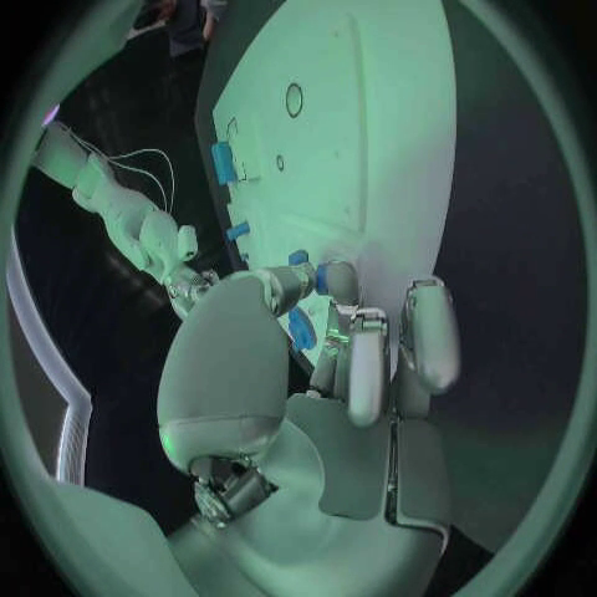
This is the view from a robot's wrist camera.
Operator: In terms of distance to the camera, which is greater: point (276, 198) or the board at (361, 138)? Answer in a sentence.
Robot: Checking point (276, 198) against the board at (361, 138), the farther from the camera turns out to be point (276, 198).
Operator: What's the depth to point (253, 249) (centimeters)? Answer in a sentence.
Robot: Point (253, 249) is at a depth of 29.6 cm.
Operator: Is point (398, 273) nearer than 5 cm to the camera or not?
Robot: no
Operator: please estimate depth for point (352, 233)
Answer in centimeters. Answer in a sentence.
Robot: From the viewpoint of this photo, point (352, 233) is 11.9 cm away.
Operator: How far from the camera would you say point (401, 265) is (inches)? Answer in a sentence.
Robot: Point (401, 265) lies at roughly 3.9 in from the camera.
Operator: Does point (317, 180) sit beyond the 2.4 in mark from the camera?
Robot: yes
